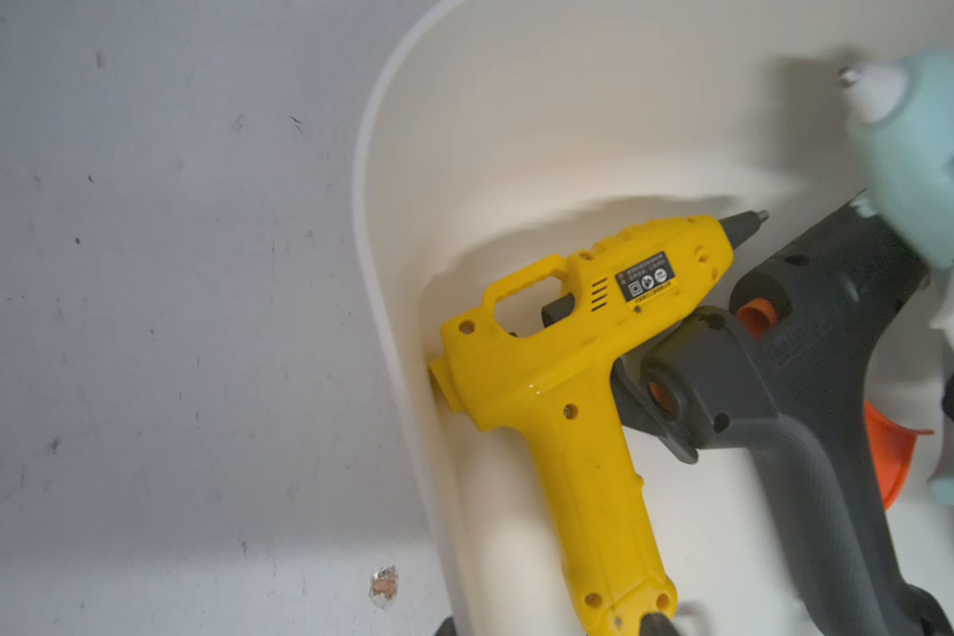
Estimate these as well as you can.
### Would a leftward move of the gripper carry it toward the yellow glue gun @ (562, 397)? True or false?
false

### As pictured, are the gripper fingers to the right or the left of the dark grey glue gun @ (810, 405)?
left

